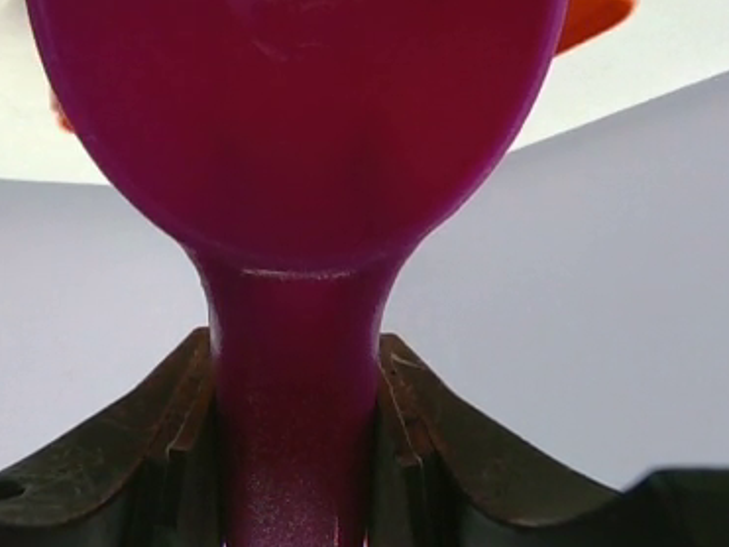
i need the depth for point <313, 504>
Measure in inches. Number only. 4.4
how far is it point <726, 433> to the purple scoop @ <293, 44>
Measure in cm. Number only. 64.4
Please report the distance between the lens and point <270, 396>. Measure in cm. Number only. 10.3
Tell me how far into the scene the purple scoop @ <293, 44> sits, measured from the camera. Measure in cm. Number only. 8.3
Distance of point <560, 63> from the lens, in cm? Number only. 53.7
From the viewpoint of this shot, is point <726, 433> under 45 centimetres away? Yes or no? No
